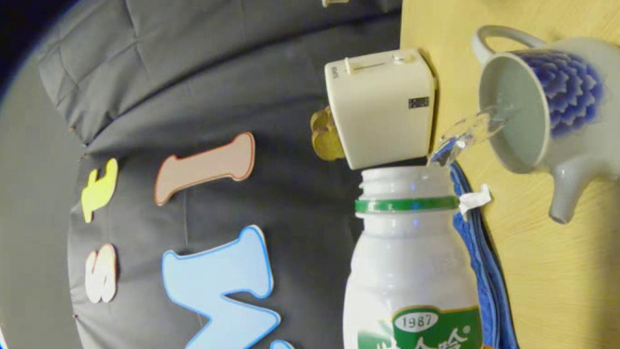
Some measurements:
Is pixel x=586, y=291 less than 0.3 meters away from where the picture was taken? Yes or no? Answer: Yes.
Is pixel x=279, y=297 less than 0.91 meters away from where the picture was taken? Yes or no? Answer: Yes.
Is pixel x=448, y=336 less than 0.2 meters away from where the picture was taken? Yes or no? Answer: Yes.
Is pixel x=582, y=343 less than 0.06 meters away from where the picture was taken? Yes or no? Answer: No.
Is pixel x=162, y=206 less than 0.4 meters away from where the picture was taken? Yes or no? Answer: No.
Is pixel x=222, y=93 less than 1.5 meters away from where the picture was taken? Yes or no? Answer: Yes.
